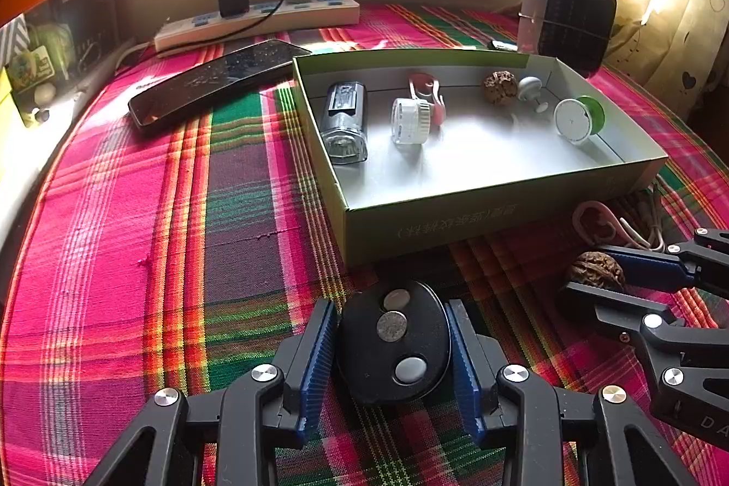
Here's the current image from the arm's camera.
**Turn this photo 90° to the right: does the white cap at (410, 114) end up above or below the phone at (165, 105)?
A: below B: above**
A

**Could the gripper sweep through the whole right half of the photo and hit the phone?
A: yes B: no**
B

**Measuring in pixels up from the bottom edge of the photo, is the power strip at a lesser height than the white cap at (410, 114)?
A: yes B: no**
B

